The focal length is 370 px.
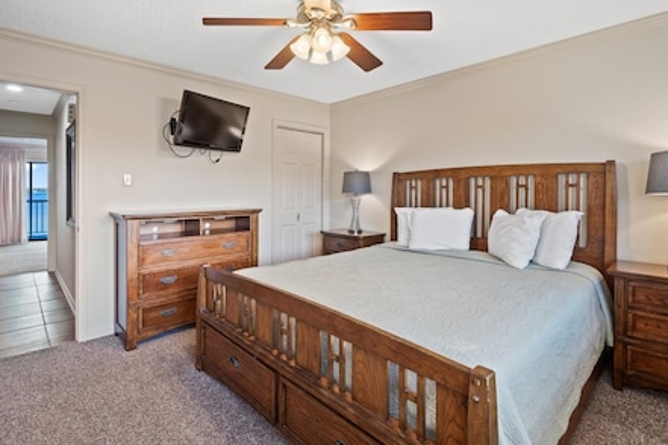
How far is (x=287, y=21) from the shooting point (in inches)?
79.6

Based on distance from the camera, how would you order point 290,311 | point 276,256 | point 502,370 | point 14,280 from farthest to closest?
1. point 14,280
2. point 276,256
3. point 290,311
4. point 502,370

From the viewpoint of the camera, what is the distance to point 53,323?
12.8 feet

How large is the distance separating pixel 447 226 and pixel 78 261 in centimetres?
321

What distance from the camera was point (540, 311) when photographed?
70.9 inches

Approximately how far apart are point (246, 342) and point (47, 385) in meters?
1.48

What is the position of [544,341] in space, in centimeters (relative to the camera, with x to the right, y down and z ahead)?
(90, 50, 158)

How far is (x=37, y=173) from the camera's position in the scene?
387 inches

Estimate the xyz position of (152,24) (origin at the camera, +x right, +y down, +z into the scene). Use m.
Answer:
(-1.31, -1.45, 2.63)

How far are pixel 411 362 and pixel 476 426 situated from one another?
27cm

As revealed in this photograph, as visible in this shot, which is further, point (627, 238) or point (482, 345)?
point (627, 238)

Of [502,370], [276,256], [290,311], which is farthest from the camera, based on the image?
[276,256]

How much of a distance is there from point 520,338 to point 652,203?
1897mm

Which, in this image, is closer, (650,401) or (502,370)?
(502,370)

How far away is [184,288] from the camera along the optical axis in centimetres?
347

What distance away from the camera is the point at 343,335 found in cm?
161

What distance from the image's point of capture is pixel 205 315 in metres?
2.66

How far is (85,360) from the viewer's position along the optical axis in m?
3.01

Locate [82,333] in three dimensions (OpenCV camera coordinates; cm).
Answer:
(-211, 91, 338)

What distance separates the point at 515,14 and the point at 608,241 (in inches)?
69.0

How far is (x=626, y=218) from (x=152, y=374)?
3.57 metres

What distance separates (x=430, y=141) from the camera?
3819 mm
